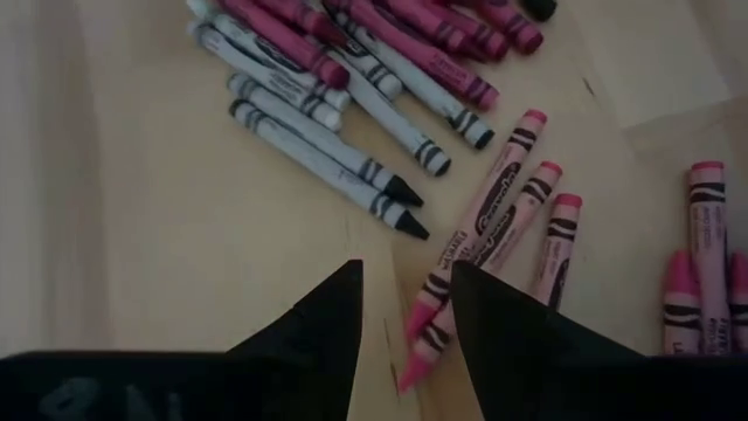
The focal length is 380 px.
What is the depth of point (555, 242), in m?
0.127
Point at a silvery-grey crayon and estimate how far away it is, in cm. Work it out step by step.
Location: (282, 136)
Opposite edges: (232, 103), (427, 237)
Size in pixels = √((427 - 232)² + (237 - 103)²) = 237 px
Actual size ≈ 9.3 cm
Distance from the camera = focal length · actual size / size in pixels = 380 · 9.3 / 237 = 14.9 cm
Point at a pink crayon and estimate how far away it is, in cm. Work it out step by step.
Location: (433, 297)
Opposite edges: (408, 340), (538, 111)
Size in pixels = √((538 - 408)² + (340 - 111)²) = 263 px
Actual size ≈ 9.3 cm
Distance from the camera = focal length · actual size / size in pixels = 380 · 9.3 / 263 = 13.4 cm
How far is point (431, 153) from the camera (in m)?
0.135
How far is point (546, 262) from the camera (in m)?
0.127
